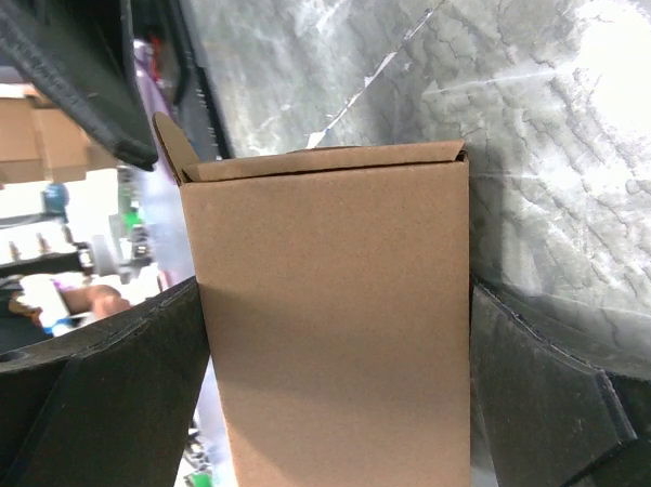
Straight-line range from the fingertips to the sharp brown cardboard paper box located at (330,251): three centimetres.
